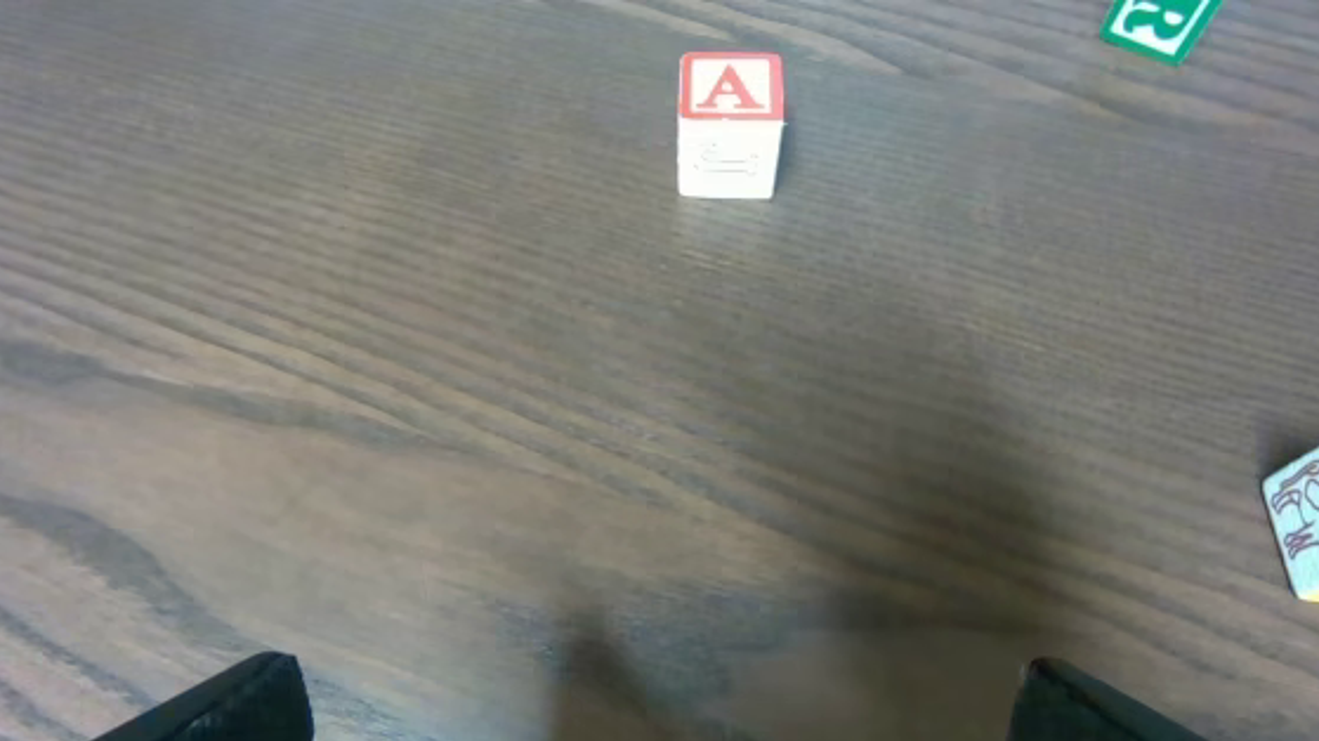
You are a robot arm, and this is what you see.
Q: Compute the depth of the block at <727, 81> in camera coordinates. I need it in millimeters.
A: Approximately 222 mm
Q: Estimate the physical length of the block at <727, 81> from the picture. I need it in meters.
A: Approximately 0.041 m
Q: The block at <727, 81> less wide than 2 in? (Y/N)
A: Y
